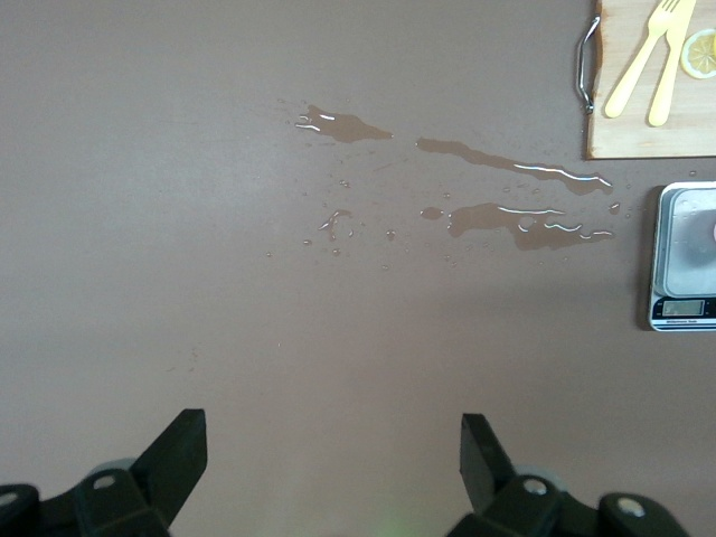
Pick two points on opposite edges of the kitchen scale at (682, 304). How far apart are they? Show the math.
Real size ≈ 20.2 cm
Edge pixels: (682, 182), (682, 330)
Apparent size = 330 - 182 = 148 px
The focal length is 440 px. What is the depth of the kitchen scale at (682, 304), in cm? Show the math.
Depth = focal length × real size / apparent size = 440 × 20.2 / 148 = 60.1 cm
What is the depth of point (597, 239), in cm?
60.0
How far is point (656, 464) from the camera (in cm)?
65.6
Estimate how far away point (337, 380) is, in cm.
64.6
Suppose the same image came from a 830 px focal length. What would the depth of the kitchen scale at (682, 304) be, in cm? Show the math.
Depth = focal length × real size / apparent size = 830 × 20.2 / 148 = 113.3 cm
